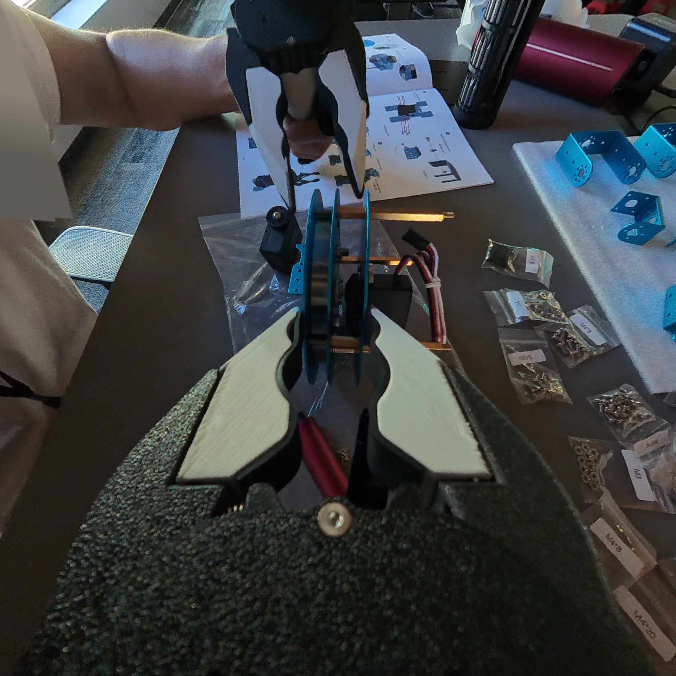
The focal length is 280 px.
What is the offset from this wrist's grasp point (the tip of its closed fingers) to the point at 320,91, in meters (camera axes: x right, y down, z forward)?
(-0.012, -0.167, 0.058)

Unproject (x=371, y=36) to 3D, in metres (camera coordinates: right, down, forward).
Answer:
(0.060, -0.535, 0.503)

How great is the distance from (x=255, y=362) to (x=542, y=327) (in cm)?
24.5

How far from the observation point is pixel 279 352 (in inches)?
3.94

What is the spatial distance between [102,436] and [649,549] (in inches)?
14.26

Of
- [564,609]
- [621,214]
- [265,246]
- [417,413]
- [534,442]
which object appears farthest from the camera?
[621,214]

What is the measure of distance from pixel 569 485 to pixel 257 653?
22.5 centimetres

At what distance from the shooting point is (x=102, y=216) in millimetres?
1392

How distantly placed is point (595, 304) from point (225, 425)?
314mm

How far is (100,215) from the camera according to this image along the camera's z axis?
1.396m

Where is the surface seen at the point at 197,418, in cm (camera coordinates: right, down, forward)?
(-3.8, 2.1, 7.6)

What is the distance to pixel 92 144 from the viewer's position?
166.4 centimetres

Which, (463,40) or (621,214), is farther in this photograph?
(463,40)

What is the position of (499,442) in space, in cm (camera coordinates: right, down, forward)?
(4.0, 2.6, 6.9)

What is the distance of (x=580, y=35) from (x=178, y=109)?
51.8cm

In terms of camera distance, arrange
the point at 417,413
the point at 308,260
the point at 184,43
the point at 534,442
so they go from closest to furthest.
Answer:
the point at 417,413 → the point at 308,260 → the point at 534,442 → the point at 184,43

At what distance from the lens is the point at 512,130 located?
1.205ft

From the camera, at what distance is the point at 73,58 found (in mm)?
299

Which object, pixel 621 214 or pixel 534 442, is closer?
pixel 534 442

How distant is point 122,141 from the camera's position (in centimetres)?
167.3

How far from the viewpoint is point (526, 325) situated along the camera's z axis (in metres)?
0.239

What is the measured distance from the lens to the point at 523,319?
232 millimetres

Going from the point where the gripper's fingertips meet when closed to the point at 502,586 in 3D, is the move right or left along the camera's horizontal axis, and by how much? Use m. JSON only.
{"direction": "right", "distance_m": 0.026}

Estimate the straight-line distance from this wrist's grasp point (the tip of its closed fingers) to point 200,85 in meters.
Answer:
0.380

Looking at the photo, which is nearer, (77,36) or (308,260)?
(308,260)

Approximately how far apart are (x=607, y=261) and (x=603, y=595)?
32.3 cm

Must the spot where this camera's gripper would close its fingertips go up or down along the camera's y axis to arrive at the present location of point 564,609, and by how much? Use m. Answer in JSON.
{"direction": "down", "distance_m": 0.055}
